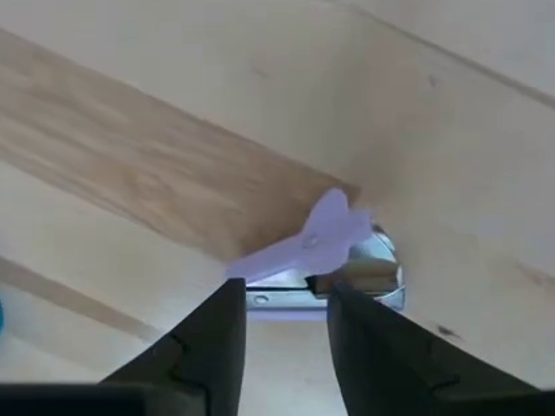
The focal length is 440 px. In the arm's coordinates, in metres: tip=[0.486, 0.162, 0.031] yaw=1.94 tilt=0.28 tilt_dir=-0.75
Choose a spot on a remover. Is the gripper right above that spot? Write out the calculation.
Remover: pixel (316, 260)
Spot straight below the gripper: (301, 252)
Offset right in the image ≈ 0.004 m
Offset up in the image ≈ -0.001 m
Image right, in the arm's axes = (cos(yaw), sin(yaw)) = (cos(1.94), sin(1.94)) = (-0.361, 0.933)
Image up, in the arm's axes = (-sin(yaw), cos(yaw)) = (-0.933, -0.361)
Move = offset right × image right + offset up × image up = 0.004 × (-0.361, 0.933) + (-0.001) × (-0.933, -0.361) = (-0.001, 0.004) m
New position = tip + move = (0.486, 0.162) + (-0.001, 0.004) = (0.485, 0.166) m
Distance to move = √((-0.001)² + 0.004²) = 0.004 m
Lined up (within 0.02 m)? 0.004 < 0.02, so yes
